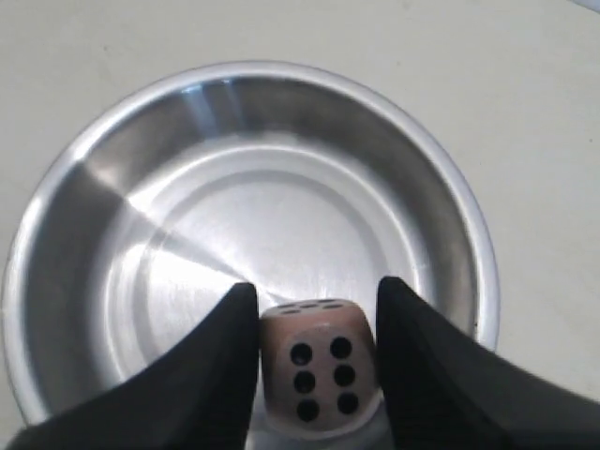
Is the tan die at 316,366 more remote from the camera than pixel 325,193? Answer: Nope.
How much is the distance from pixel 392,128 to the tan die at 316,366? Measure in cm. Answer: About 11.1 centimetres.
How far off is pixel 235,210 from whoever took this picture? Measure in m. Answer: About 0.220 metres.
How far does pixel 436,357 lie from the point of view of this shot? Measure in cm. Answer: About 7.7 centimetres.
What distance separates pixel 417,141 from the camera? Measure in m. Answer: About 0.183 metres.
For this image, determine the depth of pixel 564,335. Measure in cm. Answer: About 20.5 centimetres.
